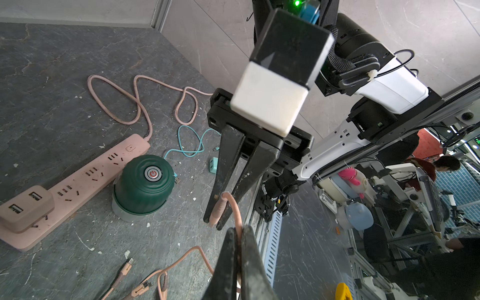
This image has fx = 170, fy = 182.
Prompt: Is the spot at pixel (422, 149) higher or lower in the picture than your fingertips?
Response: Higher

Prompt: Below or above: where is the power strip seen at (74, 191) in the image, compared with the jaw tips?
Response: Above

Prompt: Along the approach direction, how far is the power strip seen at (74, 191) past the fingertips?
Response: 14.4 cm

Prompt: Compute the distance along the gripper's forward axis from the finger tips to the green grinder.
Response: 14.1 cm

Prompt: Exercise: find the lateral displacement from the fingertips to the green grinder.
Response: Left: 14.6 cm

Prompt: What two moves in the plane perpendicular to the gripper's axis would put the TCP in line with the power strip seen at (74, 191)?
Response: Left: 26.4 cm; down: 9.7 cm

